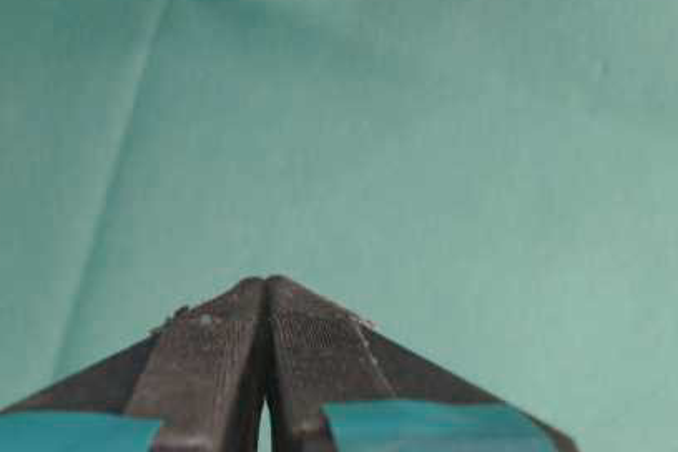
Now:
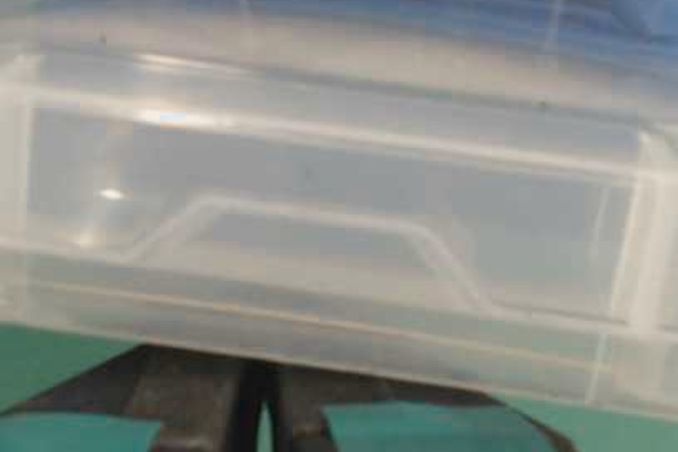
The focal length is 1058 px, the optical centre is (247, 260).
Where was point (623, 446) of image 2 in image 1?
[513, 253]
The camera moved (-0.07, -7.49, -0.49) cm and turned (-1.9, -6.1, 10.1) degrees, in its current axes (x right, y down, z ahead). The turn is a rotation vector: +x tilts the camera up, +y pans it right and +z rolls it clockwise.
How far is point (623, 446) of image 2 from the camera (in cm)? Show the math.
Same point in image 1: (513, 253)
Lens distortion: small
Without the rotation = (513, 253) rotated by (1.9, 6.1, -10.1) degrees = (628, 159)
Disparity in y = 159 − 446 = -287 px
Pixels from centre = 159 − 260 = -101 px
Depth = (focal length × move down − pixels from centre × move ahead) ÷ disparity = (1058 × (-7.49) − (-101) × (-0.49)) ÷ (-287) = (-7924.42 − 49.49) ÷ (-287) = -7973.91 ÷ (-287) = 27.8 cm
